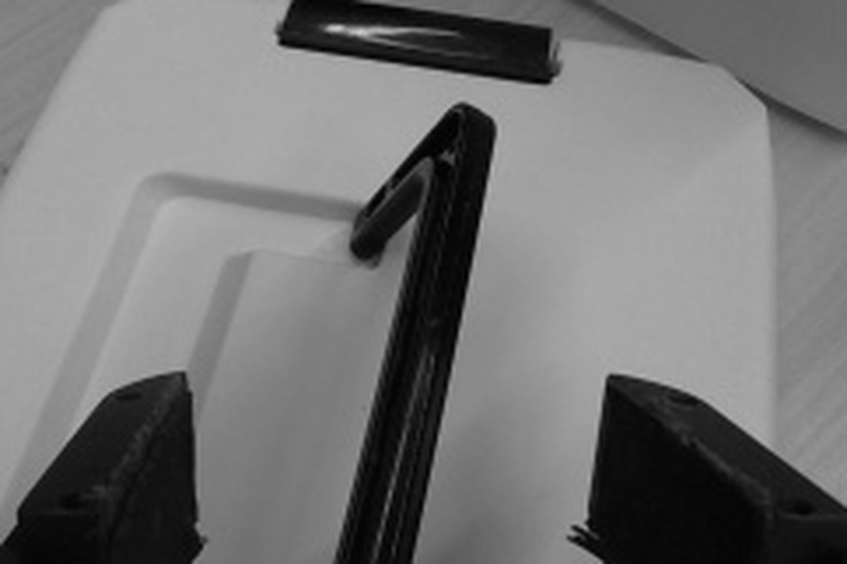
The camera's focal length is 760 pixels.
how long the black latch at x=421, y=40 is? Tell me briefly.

close to 68 millimeters

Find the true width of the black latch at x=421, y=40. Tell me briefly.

Approximately 15 millimeters.

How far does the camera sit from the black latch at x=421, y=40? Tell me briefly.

Looks like 187 millimeters.

